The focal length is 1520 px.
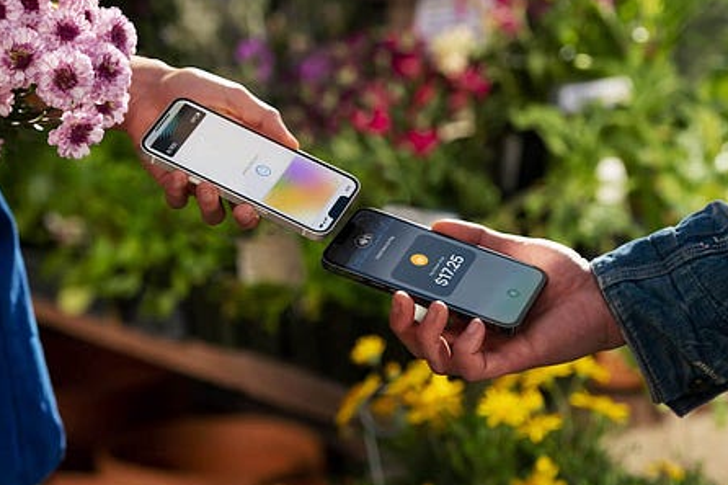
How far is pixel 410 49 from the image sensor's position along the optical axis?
2935 millimetres

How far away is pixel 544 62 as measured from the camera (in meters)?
2.97

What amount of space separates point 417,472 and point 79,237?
3.58 ft

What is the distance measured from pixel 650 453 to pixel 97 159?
122cm

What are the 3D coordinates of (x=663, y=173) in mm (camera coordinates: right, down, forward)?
(519, -119, 2645)

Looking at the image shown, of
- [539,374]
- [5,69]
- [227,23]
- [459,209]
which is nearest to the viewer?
[5,69]

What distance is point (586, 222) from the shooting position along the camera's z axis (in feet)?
8.14

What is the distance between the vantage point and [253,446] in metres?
3.19

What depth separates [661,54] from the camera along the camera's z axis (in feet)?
9.51

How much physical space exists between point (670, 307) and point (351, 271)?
0.97 ft

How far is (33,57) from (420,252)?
40cm

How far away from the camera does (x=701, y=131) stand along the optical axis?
2694 millimetres

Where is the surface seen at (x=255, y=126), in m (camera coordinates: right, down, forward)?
(-0.10, -0.11, 1.46)

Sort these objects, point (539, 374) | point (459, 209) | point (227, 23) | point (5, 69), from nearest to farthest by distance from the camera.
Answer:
point (5, 69) → point (539, 374) → point (459, 209) → point (227, 23)

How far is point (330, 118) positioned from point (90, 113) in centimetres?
165

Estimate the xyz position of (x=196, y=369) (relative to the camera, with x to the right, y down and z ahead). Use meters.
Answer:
(-0.32, 0.25, 2.91)

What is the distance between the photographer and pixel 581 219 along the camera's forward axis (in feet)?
8.24

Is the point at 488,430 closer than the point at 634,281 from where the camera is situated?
No

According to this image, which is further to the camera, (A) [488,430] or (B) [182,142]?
(A) [488,430]

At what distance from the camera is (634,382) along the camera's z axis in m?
2.42

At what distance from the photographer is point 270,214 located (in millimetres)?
1403

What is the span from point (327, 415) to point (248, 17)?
97 cm

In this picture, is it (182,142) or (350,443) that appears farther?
(350,443)
